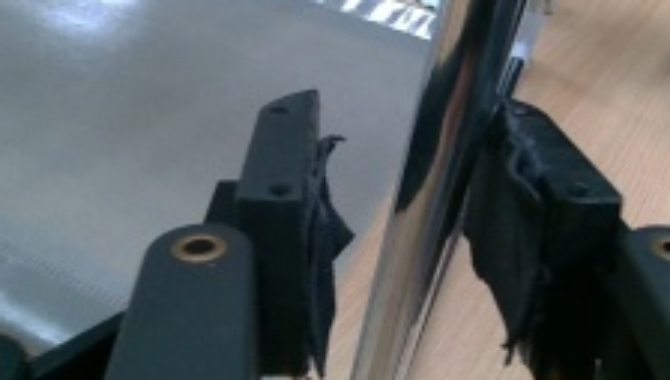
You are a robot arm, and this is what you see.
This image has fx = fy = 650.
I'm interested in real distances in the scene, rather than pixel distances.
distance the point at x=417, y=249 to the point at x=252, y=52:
234 millimeters
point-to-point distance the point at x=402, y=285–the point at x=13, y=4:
291 millimeters
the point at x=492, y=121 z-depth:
93 millimeters
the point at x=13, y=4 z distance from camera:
312 millimeters
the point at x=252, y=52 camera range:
311 millimeters
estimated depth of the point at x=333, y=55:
322 millimeters
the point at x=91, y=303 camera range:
190 millimeters
